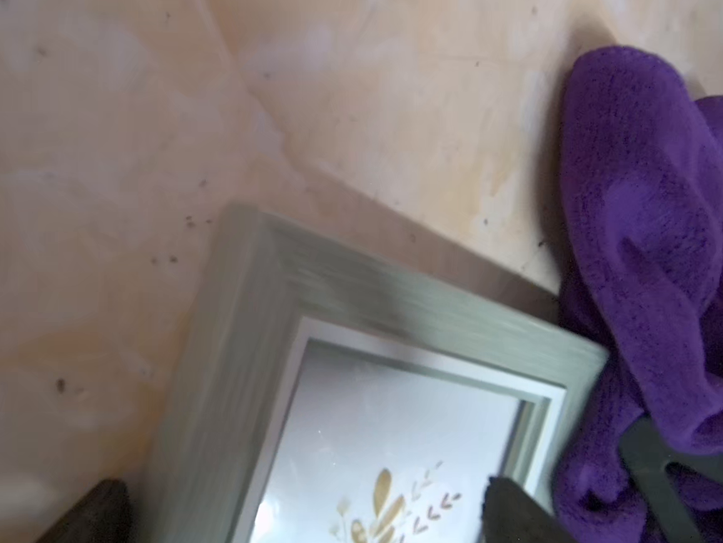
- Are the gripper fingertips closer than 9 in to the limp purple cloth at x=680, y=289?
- Yes.
